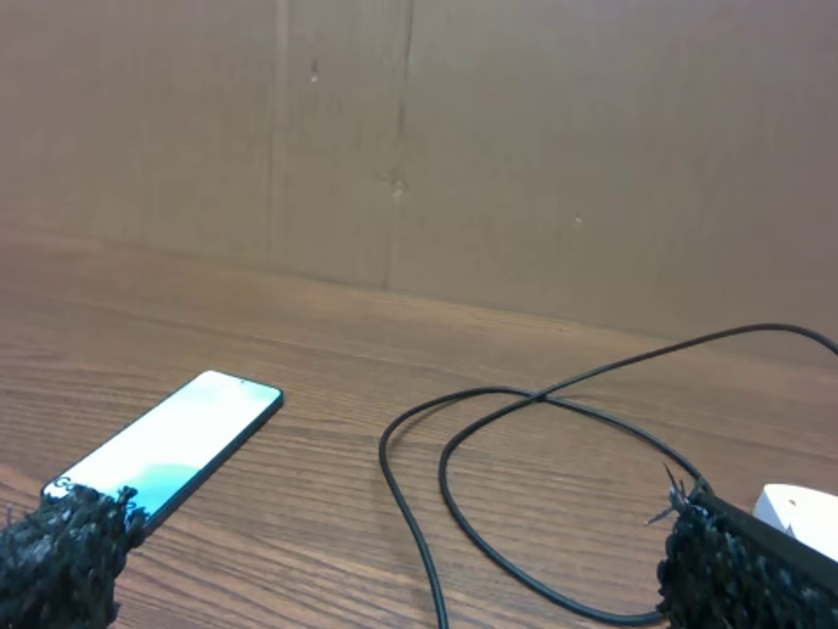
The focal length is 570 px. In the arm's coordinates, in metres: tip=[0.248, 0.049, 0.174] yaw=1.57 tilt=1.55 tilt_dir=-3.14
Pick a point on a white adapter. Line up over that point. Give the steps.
White adapter: pixel (810, 514)
Spot straight below the gripper: below the image
Offset right in the image ~ 0.260 m
Offset up in the image ~ 0.186 m
Image right, in the arm's axes = (cos(yaw), sin(yaw)) = (cos(1.57), sin(1.57)) = (0.001, 1.000)
Image up, in the arm's axes = (-sin(yaw), cos(yaw)) = (-1.000, 0.001)
Move = offset right * image right + offset up * image up = 0.260 * (0.001, 1.000) + 0.186 * (-1.000, 0.001) = (-0.186, 0.260) m
New position = tip + move = (0.248, 0.049) + (-0.186, 0.260) = (0.062, 0.309) m
Distance to move = sqrt((-0.186)**2 + 0.260**2) = 0.320 m
Lined up before the move (within 0.02 m)? 0.320 >= 0.02, so no
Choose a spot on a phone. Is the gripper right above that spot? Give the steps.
Phone: pixel (166, 453)
Spot straight below the gripper: below the image
Offset right in the image ~ -0.141 m
Offset up in the image ~ 0.221 m
Image right, in the arm's axes = (cos(yaw), sin(yaw)) = (cos(1.57), sin(1.57)) = (0.001, 1.000)
Image up, in the arm's axes = (-sin(yaw), cos(yaw)) = (-1.000, 0.001)
Move = offset right * image right + offset up * image up = -0.141 * (0.001, 1.000) + 0.221 * (-1.000, 0.001) = (-0.221, -0.141) m
New position = tip + move = (0.248, 0.049) + (-0.221, -0.141) = (0.027, -0.092) m
Distance to move = sqrt((-0.221)**2 + (-0.141)**2) = 0.262 m
Lined up (within 0.02 m)? 0.262 >= 0.02, so no
